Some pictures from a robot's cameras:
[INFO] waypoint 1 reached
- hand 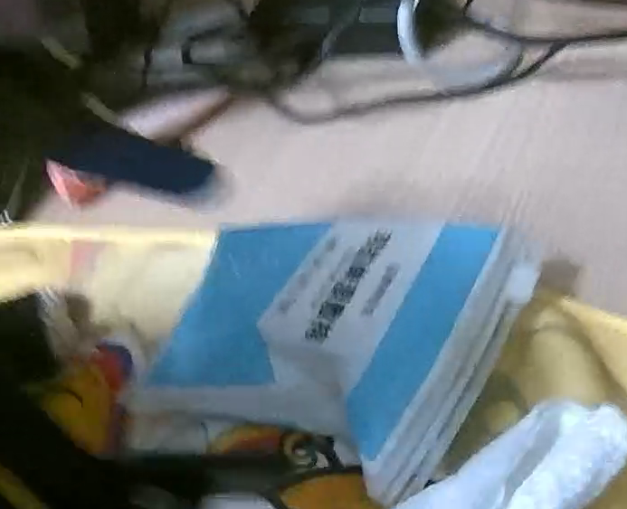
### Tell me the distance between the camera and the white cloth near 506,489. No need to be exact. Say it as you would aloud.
one hundred thirty-seven millimetres

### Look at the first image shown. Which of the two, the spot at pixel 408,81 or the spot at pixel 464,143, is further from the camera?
the spot at pixel 408,81

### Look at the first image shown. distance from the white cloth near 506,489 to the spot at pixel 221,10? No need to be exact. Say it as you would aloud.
four hundred nineteen millimetres

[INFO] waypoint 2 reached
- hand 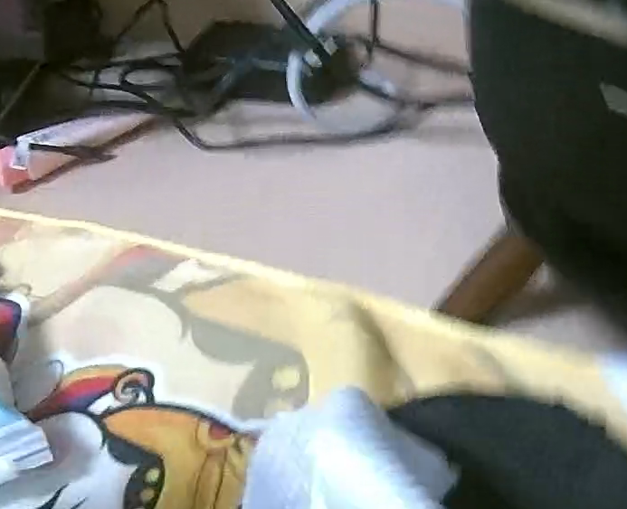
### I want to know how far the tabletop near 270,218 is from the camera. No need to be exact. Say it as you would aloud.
three hundred fifty-seven millimetres

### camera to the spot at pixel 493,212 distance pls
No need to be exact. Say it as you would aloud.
three hundred thirty-five millimetres

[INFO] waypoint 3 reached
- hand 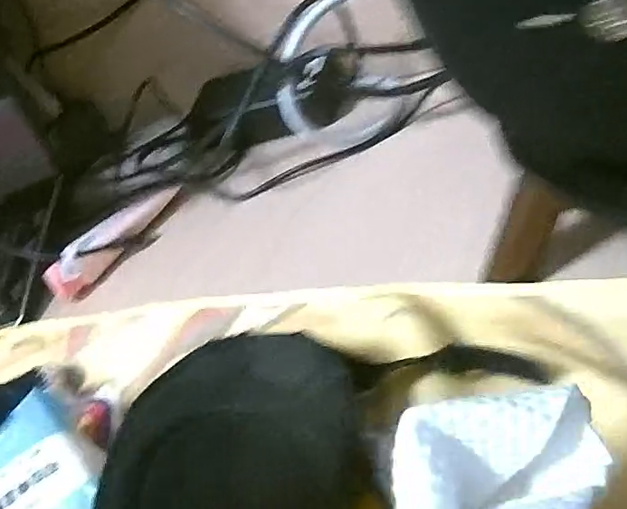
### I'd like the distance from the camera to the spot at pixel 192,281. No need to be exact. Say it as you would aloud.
four hundred millimetres

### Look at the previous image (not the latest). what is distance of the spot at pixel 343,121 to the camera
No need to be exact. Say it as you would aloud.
four hundred thirty-six millimetres

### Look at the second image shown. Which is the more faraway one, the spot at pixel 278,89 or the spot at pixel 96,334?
the spot at pixel 278,89

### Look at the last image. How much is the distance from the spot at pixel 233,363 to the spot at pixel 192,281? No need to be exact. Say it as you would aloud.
one hundred fifty-six millimetres

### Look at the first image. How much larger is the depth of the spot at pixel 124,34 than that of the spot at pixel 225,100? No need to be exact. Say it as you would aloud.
seventy-nine millimetres

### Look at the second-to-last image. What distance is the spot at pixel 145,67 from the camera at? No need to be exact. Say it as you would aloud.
five hundred two millimetres

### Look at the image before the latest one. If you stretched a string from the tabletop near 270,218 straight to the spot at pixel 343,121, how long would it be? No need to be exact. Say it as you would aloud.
one hundred eleven millimetres

